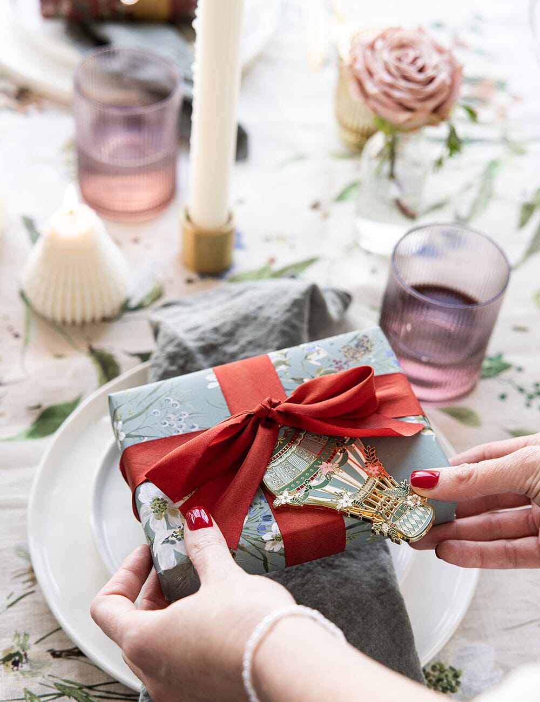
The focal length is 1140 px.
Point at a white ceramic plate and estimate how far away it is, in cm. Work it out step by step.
Location: (88, 568)
Endpoints: (28, 508), (460, 617)
Size in the image = sqrt((460 - 28)**2 + (617 - 508)**2) = 446 px
Actual size ~ 24.6 cm
Distance = focal length * actual size / size in the image = 1140 * 24.6 / 446 = 62.9 cm
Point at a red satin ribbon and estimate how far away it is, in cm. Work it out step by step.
Location: (255, 437)
Endpoints: (133, 490), (409, 386)
Size in the image = sqrt((409 - 133)**2 + (490 - 386)**2) = 295 px
Actual size ~ 15.2 cm
Distance = focal length * actual size / size in the image = 1140 * 15.2 / 295 = 58.7 cm
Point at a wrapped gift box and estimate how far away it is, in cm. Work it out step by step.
Location: (289, 465)
Endpoints: (123, 456), (446, 462)
Size in the image = sqrt((446 - 123)**2 + (462 - 456)**2) = 323 px
Actual size ~ 16.7 cm
Distance = focal length * actual size / size in the image = 1140 * 16.7 / 323 = 58.9 cm
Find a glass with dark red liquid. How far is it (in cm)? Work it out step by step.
Location: (444, 306)
Endpoints: (434, 400), (452, 224)
Size in the image = sqrt((452 - 434)**2 + (400 - 224)**2) = 177 px
Actual size ~ 11.3 cm
Distance = focal length * actual size / size in the image = 1140 * 11.3 / 177 = 72.8 cm
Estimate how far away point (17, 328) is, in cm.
75.6
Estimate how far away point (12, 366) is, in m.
0.734
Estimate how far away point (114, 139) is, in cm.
82.0
